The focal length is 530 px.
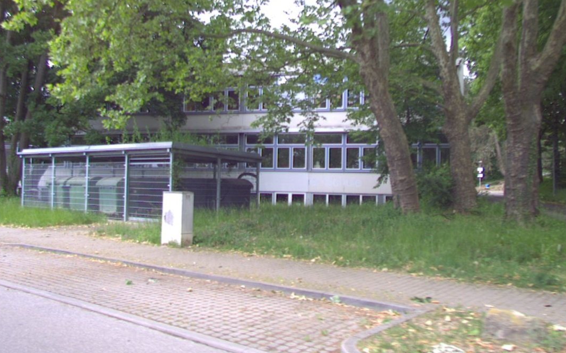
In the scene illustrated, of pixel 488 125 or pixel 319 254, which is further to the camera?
pixel 488 125

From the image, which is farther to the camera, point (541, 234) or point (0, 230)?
point (0, 230)

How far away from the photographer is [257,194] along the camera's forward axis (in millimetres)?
19107

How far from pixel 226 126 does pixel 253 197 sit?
1778 centimetres

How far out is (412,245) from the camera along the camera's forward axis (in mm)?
9616

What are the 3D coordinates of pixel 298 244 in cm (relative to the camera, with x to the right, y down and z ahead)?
(30, 129, 1038)

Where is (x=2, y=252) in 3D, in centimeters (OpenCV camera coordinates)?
(-584, 155, 1083)

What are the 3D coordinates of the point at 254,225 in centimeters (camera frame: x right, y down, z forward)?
(-73, 121, 1347)

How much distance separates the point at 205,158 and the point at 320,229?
530cm

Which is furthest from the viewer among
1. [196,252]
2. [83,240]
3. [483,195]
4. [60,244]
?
[483,195]

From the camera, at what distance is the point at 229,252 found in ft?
33.3

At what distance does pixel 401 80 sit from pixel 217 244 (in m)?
8.76

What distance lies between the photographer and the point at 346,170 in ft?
112

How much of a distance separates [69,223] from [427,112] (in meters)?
19.9

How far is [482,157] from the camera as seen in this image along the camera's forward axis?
75.9m

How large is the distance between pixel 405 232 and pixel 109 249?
244 inches

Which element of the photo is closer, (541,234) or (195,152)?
(541,234)

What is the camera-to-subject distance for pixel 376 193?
33470 mm

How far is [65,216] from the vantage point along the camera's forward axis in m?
16.1

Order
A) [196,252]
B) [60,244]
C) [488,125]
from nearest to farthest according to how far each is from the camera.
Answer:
[196,252]
[60,244]
[488,125]

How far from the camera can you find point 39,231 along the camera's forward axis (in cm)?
1486

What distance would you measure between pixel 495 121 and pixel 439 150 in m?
4.76

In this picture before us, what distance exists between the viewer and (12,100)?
29528 mm
